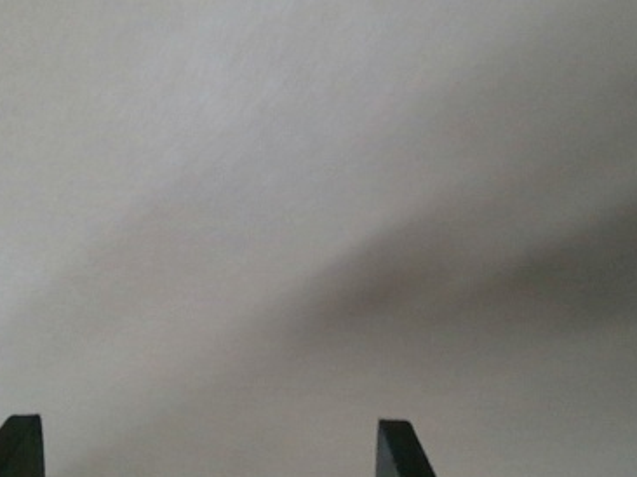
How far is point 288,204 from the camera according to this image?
25.2 centimetres

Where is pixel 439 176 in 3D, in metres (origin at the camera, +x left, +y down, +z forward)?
(-0.041, -0.022, 0.237)

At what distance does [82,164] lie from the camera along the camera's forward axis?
0.874ft

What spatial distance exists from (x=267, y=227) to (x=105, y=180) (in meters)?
0.070

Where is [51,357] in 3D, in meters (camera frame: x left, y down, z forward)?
(0.119, 0.053, 0.295)

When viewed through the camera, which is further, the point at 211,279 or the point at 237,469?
the point at 237,469

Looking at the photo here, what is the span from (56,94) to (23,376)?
0.131m

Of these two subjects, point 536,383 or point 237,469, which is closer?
point 536,383

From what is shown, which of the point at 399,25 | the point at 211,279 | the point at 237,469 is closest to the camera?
the point at 399,25

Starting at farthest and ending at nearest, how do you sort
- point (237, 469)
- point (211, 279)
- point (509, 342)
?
point (237, 469) > point (211, 279) > point (509, 342)

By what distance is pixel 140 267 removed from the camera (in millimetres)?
273

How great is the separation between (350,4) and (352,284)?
10.0cm

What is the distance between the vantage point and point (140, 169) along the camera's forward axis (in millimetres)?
261

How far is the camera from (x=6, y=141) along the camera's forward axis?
0.892 feet

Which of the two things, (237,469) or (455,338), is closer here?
(455,338)

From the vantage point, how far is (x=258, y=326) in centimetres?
26.8

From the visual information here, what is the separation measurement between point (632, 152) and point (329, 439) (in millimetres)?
153

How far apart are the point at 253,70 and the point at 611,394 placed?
0.168m

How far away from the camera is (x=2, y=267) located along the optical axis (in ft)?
0.946

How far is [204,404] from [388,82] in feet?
0.496

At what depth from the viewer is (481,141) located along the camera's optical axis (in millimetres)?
231

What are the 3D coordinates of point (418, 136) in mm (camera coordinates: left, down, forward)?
(-34, -35, 234)

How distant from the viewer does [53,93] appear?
0.857 ft
